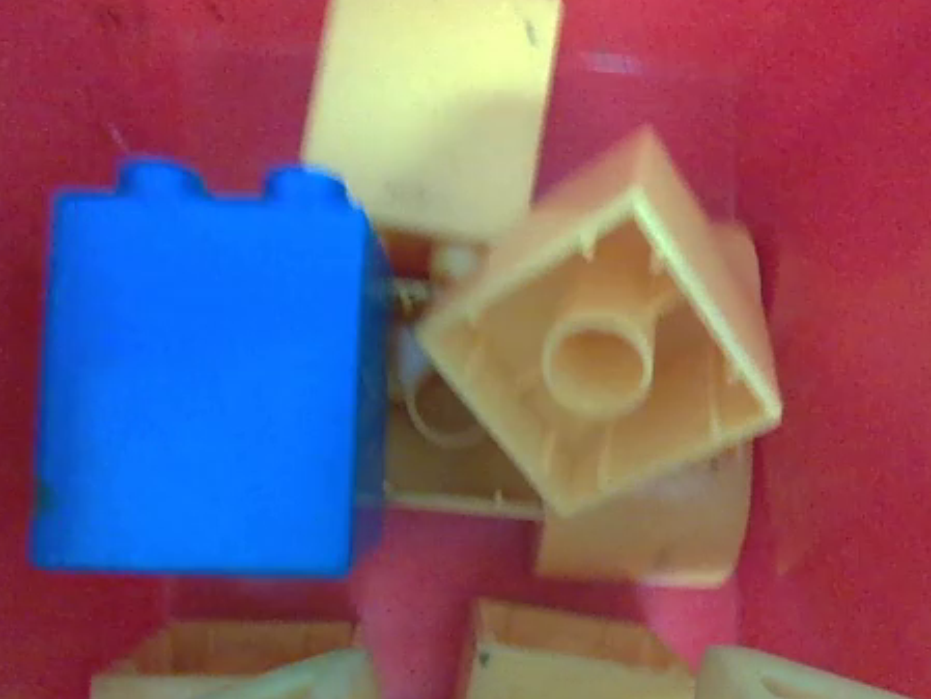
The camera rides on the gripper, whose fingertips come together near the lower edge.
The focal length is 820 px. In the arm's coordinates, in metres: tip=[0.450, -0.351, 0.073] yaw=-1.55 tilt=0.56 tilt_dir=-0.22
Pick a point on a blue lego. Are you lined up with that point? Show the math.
Blue lego: pixel (212, 430)
Spot straight below the gripper: (522, 663)
Gap right in the image ≈ -0.034 m
Gap up in the image ≈ 0.030 m
Image right, in the arm's axes = (cos(yaw), sin(yaw)) = (cos(-1.55), sin(-1.55)) = (0.021, -1.000)
Image up, in the arm's axes = (-sin(yaw), cos(yaw)) = (1.000, 0.021)
Move = gap right × image right + gap up × image up = -0.034 × (0.021, -1.000) + 0.030 × (1.000, 0.021) = (0.029, 0.035) m
Goal = tip + move = (0.450, -0.351) + (0.029, 0.035) = (0.479, -0.316) m
Distance to move = √(0.029² + 0.035²) = 0.045 m
Lined up (within 0.02 m)? 0.045 ≥ 0.02, so no
